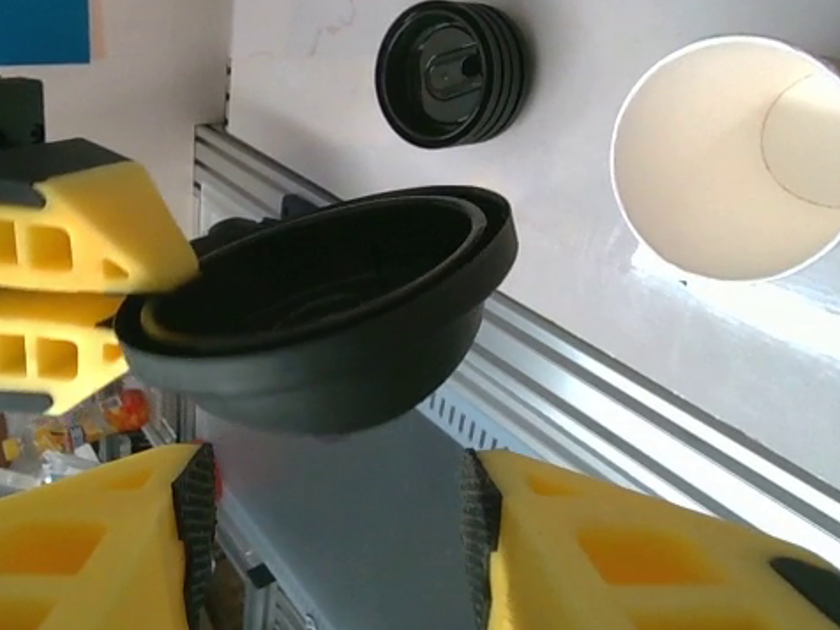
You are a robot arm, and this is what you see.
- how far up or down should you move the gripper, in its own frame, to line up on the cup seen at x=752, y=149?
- Down 4.0 centimetres.
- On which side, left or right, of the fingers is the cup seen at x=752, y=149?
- Right.
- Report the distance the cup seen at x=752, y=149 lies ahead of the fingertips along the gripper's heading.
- ~23.8 centimetres.
